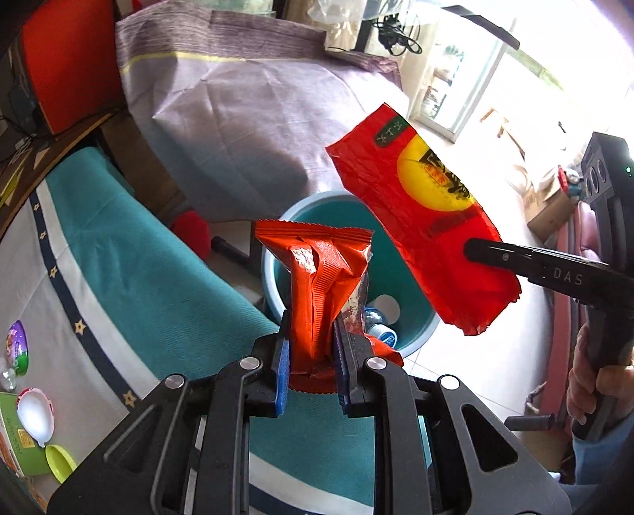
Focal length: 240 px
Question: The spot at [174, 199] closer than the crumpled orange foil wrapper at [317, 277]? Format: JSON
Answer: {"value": false}

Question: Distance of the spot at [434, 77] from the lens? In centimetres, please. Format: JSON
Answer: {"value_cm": 106}

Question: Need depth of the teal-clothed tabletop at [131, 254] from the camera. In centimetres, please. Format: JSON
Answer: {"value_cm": 19}

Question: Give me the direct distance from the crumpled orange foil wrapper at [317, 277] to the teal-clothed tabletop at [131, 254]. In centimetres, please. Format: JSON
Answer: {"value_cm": 20}

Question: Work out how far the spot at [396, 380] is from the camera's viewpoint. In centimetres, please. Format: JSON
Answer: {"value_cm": 6}

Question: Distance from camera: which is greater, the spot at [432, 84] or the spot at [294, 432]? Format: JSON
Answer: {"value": "spot at [432, 84]"}

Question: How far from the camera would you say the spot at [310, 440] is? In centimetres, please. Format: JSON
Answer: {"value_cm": 15}

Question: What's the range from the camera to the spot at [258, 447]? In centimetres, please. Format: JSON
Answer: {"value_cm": 14}

